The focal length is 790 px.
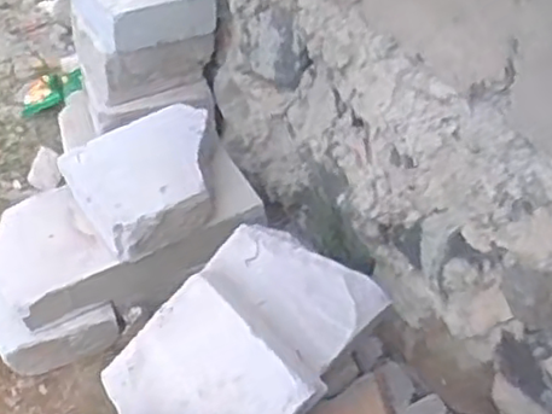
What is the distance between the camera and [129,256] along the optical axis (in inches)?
43.76

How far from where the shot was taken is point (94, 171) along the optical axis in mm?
1168

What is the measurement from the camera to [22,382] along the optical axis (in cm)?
118.1

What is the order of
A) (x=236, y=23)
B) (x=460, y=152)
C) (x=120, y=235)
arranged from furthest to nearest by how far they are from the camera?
1. (x=236, y=23)
2. (x=120, y=235)
3. (x=460, y=152)

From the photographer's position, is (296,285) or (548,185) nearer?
(548,185)

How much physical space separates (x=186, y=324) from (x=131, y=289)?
10.19 inches

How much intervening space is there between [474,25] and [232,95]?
2.037 feet

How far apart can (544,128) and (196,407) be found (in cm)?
48.5

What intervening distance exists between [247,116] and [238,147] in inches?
2.34

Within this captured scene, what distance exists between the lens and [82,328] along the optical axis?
3.815 feet

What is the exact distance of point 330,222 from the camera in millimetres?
1191

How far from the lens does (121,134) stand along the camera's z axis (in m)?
1.198

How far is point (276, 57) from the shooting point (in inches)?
48.02

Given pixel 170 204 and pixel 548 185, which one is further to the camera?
pixel 170 204

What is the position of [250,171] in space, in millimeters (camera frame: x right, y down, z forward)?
(-43, -59, 1341)

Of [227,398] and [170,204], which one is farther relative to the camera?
[170,204]

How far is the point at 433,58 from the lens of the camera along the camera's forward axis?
877 millimetres

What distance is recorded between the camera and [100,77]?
1.302 m

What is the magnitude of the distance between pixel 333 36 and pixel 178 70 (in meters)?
0.386

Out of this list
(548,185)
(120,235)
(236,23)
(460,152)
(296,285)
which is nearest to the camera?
(548,185)

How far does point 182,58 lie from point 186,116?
17.1 centimetres

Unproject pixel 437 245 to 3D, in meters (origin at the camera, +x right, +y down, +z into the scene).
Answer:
(0.188, 0.045, 0.945)

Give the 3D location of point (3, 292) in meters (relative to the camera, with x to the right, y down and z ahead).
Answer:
(-0.399, 0.126, 1.132)
